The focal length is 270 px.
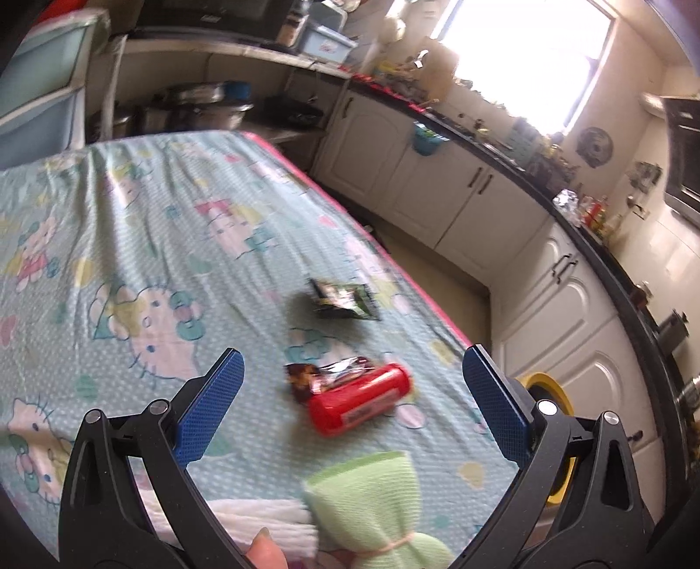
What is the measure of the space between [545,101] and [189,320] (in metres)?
2.211

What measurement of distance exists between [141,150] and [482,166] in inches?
53.51

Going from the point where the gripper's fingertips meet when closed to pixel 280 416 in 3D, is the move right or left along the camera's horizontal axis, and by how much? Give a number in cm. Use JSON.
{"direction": "left", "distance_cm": 5.4}

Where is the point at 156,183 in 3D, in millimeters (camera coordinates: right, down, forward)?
(-277, -137, 295)

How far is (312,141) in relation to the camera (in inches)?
54.26

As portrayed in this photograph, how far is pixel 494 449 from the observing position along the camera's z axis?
225mm

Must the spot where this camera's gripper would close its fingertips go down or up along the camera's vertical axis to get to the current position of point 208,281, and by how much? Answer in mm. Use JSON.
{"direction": "up", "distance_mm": 32}

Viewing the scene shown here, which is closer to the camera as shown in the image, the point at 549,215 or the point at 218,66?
the point at 218,66

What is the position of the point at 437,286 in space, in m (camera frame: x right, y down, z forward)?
(0.483, 0.040, 1.440)

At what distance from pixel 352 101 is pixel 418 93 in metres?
0.527

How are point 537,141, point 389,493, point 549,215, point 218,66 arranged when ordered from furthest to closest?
point 537,141 → point 549,215 → point 218,66 → point 389,493

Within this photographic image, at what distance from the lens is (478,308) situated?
4.712ft

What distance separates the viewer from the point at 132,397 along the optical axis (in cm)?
13.7

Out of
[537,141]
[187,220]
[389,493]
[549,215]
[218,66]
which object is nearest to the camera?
[389,493]

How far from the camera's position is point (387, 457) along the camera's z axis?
174 mm

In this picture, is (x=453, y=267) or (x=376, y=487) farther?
(x=453, y=267)

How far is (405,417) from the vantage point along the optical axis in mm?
225

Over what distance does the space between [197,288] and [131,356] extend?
9.4cm

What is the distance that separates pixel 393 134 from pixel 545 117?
3.932 feet

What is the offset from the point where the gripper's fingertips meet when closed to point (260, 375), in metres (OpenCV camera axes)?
(-0.072, 0.044, 0.071)

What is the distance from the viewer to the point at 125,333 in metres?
0.165

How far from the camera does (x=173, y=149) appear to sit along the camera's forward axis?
14.58 inches

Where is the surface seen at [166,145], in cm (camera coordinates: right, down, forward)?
(-33.9, -24.5, 36.9)

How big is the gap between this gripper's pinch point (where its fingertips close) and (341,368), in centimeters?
11.0

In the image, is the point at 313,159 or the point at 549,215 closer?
the point at 549,215

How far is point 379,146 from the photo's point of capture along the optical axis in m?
1.306

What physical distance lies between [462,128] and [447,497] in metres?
1.862
